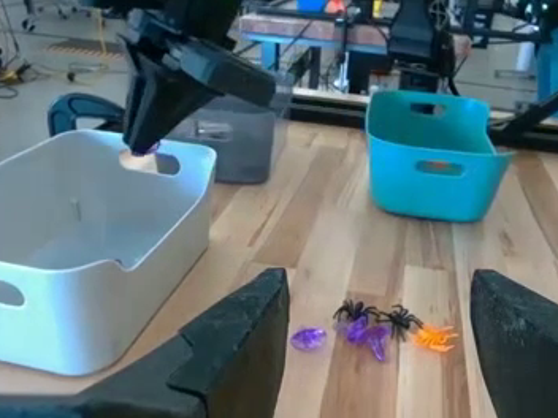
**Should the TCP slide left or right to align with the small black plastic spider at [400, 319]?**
right

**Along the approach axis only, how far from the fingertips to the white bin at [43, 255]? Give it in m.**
0.270 metres

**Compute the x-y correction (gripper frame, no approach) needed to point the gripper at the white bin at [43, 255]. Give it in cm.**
left by 24.5 centimetres, then down by 11.9 centimetres

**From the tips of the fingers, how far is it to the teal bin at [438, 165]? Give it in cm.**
40.6 centimetres

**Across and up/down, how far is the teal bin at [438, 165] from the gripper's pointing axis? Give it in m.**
right by 0.086 metres, then down by 0.077 metres

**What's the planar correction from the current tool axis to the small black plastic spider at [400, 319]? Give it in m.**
right by 0.034 metres, then down by 0.148 metres

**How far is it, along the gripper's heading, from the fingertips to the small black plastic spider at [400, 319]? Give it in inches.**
8.9 inches

